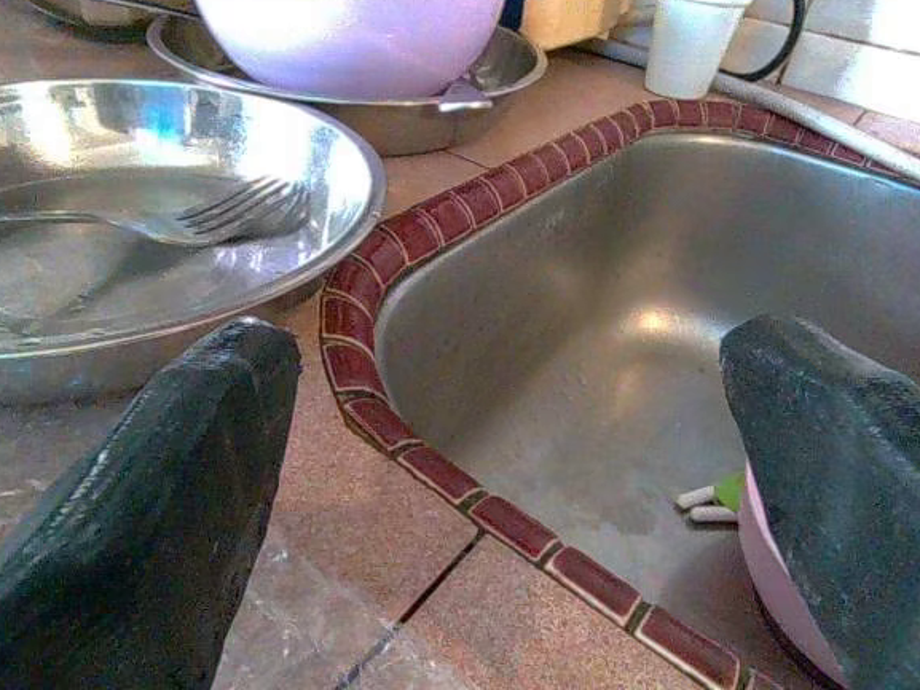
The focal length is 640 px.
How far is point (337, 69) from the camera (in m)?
0.249
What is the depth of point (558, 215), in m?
0.306
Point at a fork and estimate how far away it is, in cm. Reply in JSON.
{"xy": [217, 220], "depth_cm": 21.2}
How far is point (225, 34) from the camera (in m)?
0.257
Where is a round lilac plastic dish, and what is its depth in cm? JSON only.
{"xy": [370, 16], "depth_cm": 23.5}
